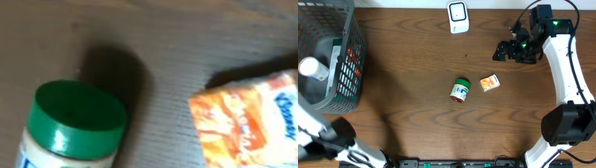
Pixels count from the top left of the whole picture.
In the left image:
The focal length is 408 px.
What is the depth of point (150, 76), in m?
0.299
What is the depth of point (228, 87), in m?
0.253
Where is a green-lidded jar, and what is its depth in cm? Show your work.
Position in the image: (68, 149)
Endpoints: (21, 135), (110, 165)
Span in pixels = sqrt((110 - 21)^2 + (165 - 135)^2) = 94 px
Actual span ≈ 6.4 cm
Depth = focal length * actual span / span in pixels = 408 * 6.4 / 94 = 27.8 cm
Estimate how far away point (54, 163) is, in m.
0.270
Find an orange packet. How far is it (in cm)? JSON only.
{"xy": [256, 120], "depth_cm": 24.4}
